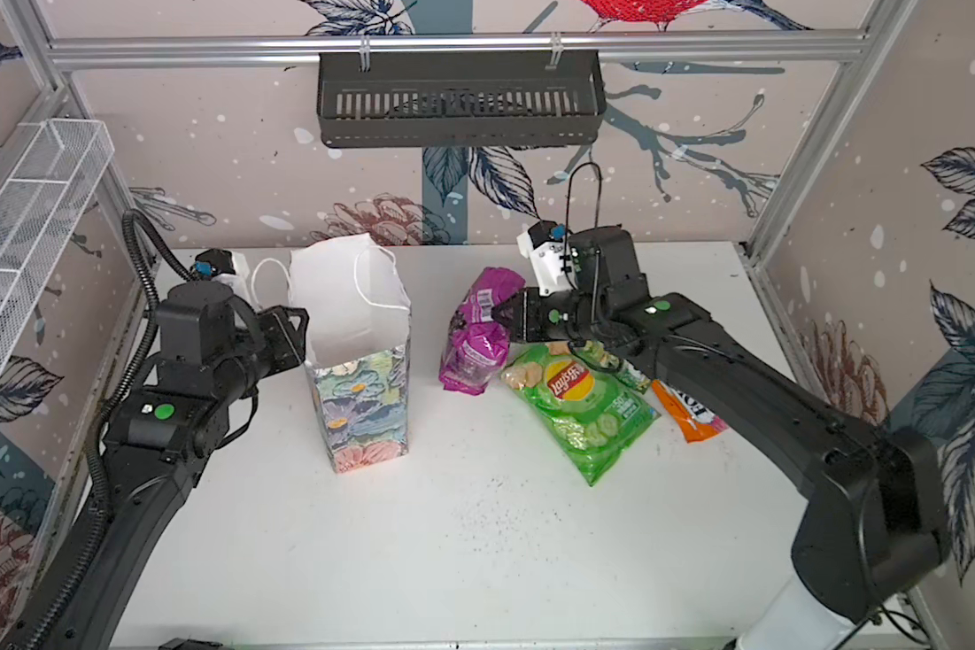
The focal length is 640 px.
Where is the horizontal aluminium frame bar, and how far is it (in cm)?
(62, 42), 94.6 cm
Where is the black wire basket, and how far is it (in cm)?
(401, 98), 108.0 cm
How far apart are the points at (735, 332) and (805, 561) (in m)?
0.682
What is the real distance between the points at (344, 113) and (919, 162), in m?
0.775
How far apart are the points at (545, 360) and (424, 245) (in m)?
0.390
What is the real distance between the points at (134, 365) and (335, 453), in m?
0.406
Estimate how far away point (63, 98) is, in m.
0.971
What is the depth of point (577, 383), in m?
0.969
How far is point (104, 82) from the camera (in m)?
1.003
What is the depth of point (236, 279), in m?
0.684
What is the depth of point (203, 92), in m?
1.027
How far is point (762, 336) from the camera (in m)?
1.121
